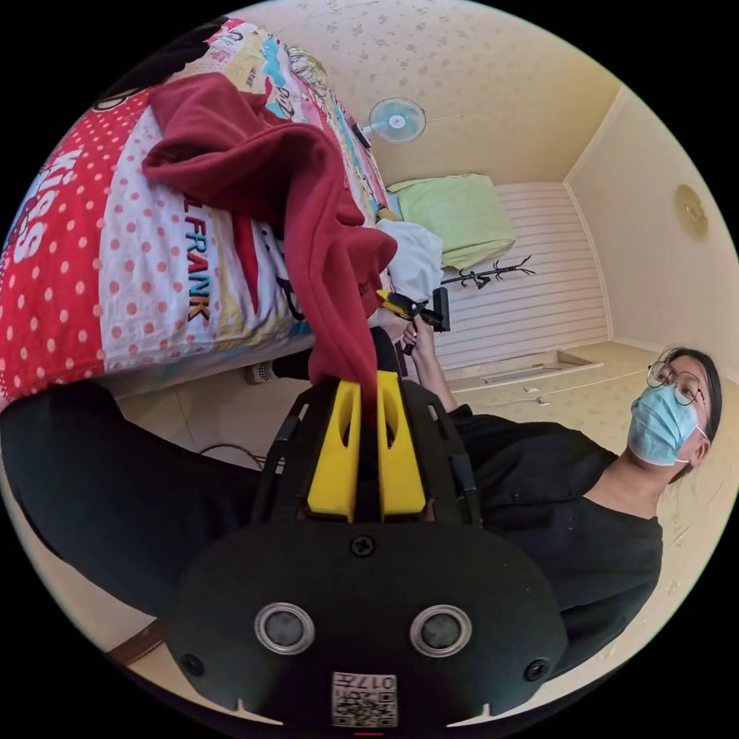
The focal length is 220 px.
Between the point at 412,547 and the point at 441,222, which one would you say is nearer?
the point at 412,547

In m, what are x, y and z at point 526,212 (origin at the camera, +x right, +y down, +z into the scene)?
(1.627, -1.750, 1.543)

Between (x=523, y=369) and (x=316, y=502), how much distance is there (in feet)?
8.505

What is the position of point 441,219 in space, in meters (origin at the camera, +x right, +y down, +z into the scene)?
(0.633, -1.458, 1.634)

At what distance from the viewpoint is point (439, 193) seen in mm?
1547

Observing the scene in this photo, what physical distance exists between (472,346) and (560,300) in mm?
1174

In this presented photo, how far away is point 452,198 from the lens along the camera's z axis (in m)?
1.539

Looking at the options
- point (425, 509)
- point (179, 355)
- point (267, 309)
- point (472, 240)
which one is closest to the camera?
point (425, 509)

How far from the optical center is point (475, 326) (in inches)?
85.04

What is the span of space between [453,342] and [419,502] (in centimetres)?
243.3

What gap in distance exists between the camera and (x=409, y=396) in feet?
0.338

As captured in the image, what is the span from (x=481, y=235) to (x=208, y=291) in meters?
2.228

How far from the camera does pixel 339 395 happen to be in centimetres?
10.2

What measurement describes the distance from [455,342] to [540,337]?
3.269 feet

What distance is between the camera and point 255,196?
0.144 metres

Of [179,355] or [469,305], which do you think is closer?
[179,355]

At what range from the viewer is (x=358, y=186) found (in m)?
0.574

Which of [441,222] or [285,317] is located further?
[441,222]

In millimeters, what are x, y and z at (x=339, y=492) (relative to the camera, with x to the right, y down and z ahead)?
(-11, 37, 65)

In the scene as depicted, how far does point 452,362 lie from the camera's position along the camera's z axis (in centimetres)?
236.7

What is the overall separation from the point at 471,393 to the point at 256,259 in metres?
1.571

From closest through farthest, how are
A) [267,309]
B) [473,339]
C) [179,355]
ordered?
[179,355], [267,309], [473,339]

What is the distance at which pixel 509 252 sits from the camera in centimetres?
176.0
